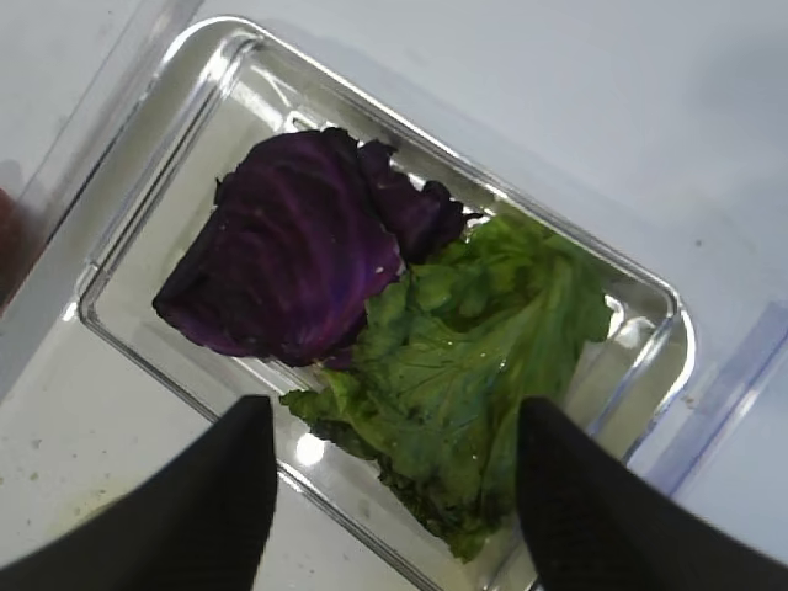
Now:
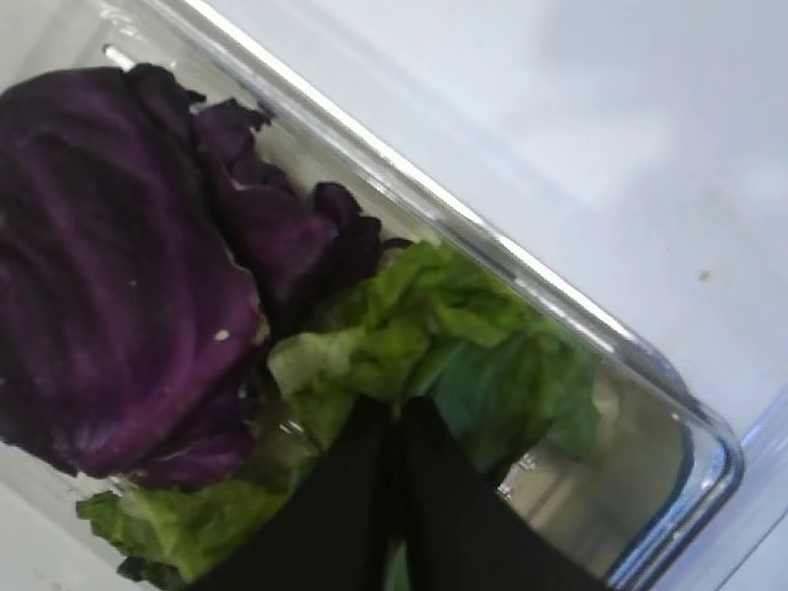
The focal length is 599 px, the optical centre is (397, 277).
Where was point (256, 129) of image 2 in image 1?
[390, 154]
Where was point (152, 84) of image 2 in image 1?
[336, 137]
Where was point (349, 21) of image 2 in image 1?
[443, 93]
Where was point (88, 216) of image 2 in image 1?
[307, 206]
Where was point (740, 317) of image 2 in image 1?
[710, 262]
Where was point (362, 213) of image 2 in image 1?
[456, 204]
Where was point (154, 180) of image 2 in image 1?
[340, 186]
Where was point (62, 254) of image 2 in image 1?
[294, 227]
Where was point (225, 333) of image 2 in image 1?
[381, 268]
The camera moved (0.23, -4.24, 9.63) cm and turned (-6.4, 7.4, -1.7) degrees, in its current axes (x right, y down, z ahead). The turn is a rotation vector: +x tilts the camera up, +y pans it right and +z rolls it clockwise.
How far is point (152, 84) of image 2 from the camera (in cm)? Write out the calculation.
Same point in image 1: (336, 137)
Lens distortion: small
With the camera's turn undone = (336, 137) rotated by (6.4, -7.4, 1.7) degrees = (258, 57)
Shift in x = 258 - 152 = 106 px
Pixels from centre = 258 - 397 = -139 px
Depth = (focal length * move right - pixels from centre * move ahead) / shift = (599 * 0.23 - (-139) * 9.63) / 106 = (137.77 - (-1338.57)) / 106 = 1476.34 / 106 = 13.9 cm
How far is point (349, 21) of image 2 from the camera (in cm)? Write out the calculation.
Same point in image 1: (443, 93)
Lens distortion: small
With the camera's turn undone = (443, 93) rotated by (6.4, -7.4, 1.7) degrees = (372, 18)
Shift in x = 372 - 349 = 23 px
Pixels from centre = 372 - 397 = -25 px
Depth = (focal length * move right - pixels from centre * move ahead) / shift = (599 * 0.23 - (-25) * 9.63) / 23 = (137.77 - (-240.75)) / 23 = 378.52 / 23 = 16.5 cm
